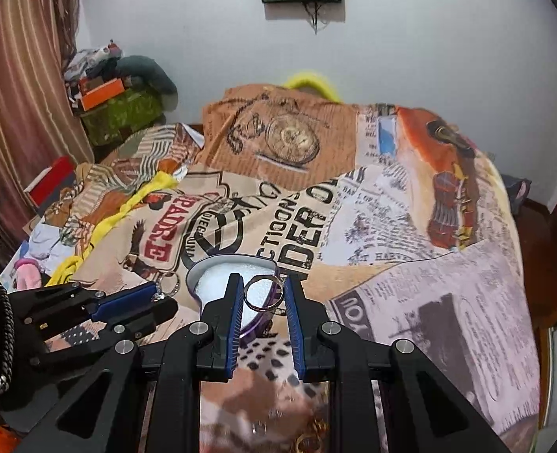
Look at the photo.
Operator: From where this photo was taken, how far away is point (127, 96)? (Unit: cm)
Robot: 112.3
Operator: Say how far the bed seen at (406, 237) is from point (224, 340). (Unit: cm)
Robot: 28.5
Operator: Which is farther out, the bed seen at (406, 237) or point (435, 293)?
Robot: bed seen at (406, 237)
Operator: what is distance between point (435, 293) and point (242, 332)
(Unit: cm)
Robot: 20.0
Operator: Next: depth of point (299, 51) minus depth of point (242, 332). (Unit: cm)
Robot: 83.4
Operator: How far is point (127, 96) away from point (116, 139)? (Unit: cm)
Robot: 29.2
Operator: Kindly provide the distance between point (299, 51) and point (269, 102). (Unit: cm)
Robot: 81.0
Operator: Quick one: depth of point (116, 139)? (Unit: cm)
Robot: 122.1
